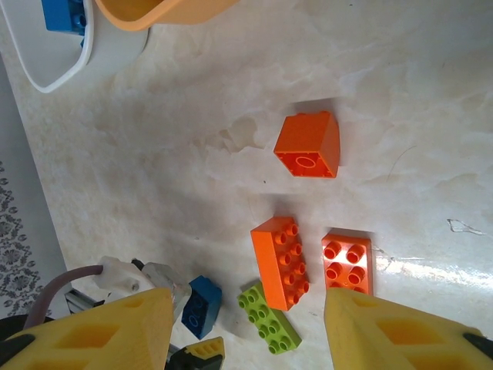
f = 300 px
Input: In a straight line, is the square orange brick at 308,144 more than 2.6 in from where the gripper's fingertips are?
[A] Yes
[B] No
Output: A
Input: With the square orange brick at 308,144 as the fixed target, is the lime green brick at 268,317 moved down or up in the image?
[A] down
[B] up
Output: B
Input: The oblong orange brick at 280,262 must be brought in line with the gripper. Does it move left or right in the image?
[A] left
[B] right
Output: A
Input: Does pushing the gripper 8 in ahead make its fingertips undershoot the lime green brick at 268,317?
[A] No
[B] Yes
Output: A
Input: Can you tell me whether moving the gripper 6 in forward would bring its fingertips beyond the oblong orange brick at 280,262?
[A] No
[B] Yes
Output: B
Input: Holding the gripper in place, would the lime green brick at 268,317 need a rightward shift to come in line with it?
[A] No
[B] Yes
Output: A
Input: Which way in the image, up or down, should the robot move the oblong orange brick at 280,262 to put it at the square orange brick at 308,144?
[A] up
[B] down
Output: A
